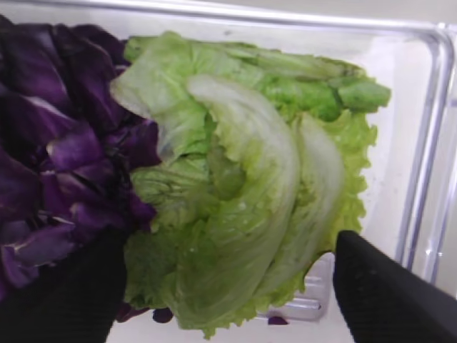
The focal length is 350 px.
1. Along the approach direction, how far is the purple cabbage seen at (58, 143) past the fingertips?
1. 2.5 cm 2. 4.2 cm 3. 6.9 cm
1. 2.5 cm
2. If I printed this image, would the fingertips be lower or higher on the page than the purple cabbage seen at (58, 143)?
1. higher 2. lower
2. lower
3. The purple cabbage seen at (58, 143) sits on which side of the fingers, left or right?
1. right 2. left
2. left
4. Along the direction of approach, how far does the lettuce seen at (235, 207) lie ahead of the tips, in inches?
0.4 in
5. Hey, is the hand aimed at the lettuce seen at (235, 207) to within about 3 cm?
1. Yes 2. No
1. Yes
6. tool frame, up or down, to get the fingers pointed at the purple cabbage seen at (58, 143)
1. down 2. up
2. up
